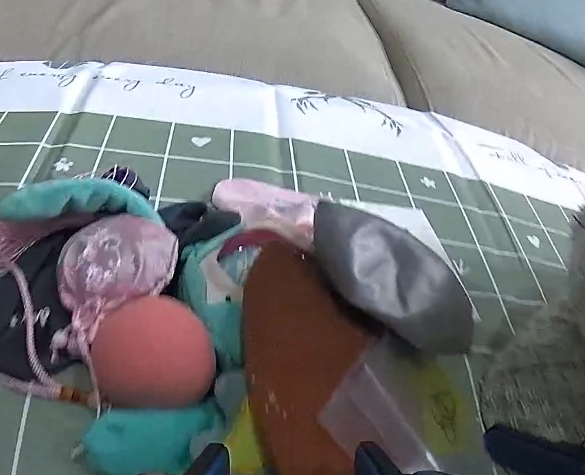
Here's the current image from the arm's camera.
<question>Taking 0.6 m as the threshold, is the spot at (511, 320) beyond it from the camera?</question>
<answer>no</answer>
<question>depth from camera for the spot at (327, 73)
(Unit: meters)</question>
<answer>around 0.546 m</answer>
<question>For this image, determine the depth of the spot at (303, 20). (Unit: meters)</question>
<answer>around 0.632 m</answer>
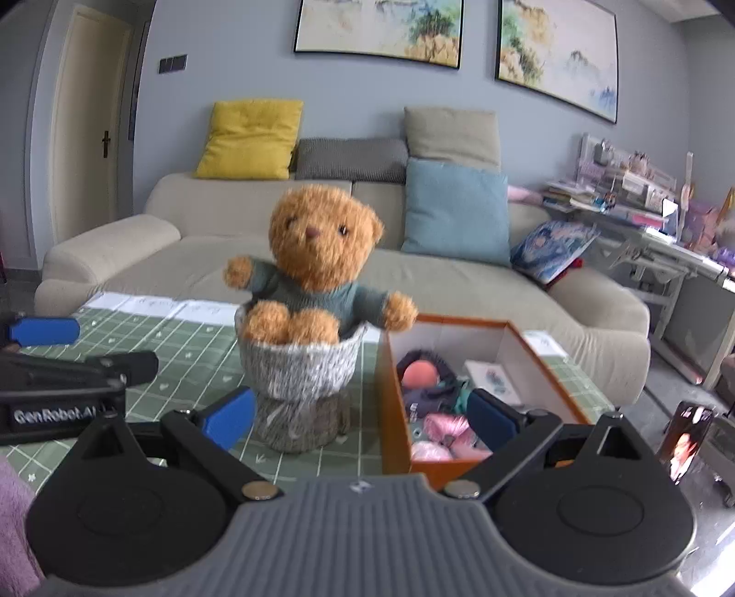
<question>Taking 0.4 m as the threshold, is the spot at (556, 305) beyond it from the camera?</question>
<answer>yes</answer>
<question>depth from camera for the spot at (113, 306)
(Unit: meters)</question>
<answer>around 0.661 m</answer>
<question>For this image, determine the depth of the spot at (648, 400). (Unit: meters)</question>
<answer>around 1.125 m</answer>
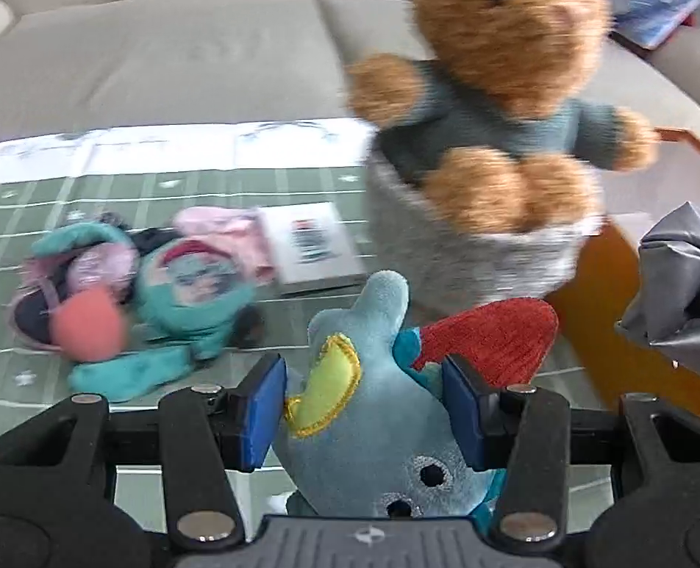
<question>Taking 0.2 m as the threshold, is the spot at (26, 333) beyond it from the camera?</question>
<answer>yes</answer>
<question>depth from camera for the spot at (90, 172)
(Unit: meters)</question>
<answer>around 0.536 m</answer>
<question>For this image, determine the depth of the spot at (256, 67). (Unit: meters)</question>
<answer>around 0.746 m</answer>
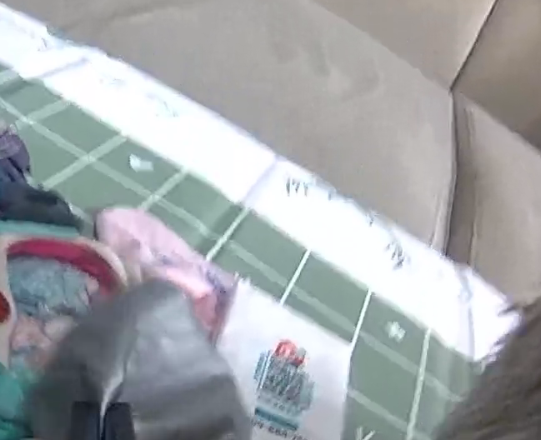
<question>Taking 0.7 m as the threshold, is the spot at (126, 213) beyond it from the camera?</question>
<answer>no</answer>
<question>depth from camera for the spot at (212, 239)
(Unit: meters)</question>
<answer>around 0.349 m</answer>
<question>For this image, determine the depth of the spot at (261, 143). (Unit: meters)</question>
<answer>around 0.499 m</answer>
